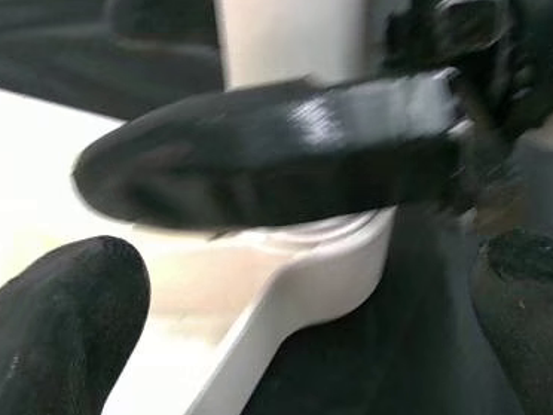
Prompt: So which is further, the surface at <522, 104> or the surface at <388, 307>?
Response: surface at <388, 307>

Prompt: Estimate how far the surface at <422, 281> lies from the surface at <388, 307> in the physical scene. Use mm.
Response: 16

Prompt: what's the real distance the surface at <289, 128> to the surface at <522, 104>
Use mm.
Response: 50

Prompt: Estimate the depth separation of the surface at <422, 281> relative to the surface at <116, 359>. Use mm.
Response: 123

